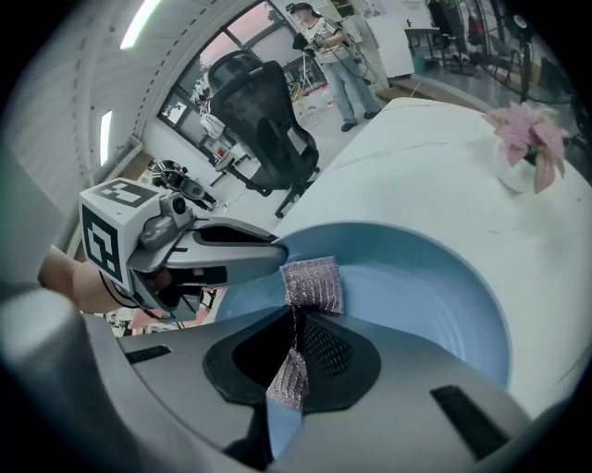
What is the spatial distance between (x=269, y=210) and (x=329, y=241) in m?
1.465

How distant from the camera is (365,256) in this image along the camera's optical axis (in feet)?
0.350

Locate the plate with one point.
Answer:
(435, 295)

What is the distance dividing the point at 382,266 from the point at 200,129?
4.316 meters

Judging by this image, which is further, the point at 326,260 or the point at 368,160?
the point at 368,160

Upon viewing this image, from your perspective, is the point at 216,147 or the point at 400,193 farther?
the point at 216,147

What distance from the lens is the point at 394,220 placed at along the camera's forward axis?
0.117m

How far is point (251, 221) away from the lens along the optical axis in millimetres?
1638

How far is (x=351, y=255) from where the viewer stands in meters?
0.113

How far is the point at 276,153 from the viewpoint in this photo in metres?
0.720

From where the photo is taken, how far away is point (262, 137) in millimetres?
618

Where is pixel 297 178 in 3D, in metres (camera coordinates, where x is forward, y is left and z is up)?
(0.844, 0.000, 0.380)

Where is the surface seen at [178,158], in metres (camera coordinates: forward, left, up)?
(2.680, 3.075, 2.087)

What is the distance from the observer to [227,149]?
301.6 centimetres

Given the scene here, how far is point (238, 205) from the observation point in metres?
2.020

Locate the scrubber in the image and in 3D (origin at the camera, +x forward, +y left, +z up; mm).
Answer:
(311,285), at (108, -11, -38)

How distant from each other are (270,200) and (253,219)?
0.305m

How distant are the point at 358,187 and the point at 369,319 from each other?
0.136 m

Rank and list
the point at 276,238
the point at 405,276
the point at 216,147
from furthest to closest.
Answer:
the point at 216,147, the point at 276,238, the point at 405,276
